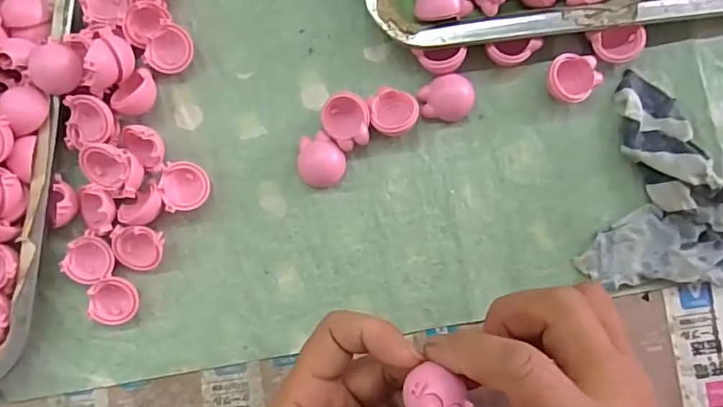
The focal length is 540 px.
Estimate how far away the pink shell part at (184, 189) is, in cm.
33.5
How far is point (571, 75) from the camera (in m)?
0.322
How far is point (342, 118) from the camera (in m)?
0.325
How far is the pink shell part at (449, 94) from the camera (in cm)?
33.7
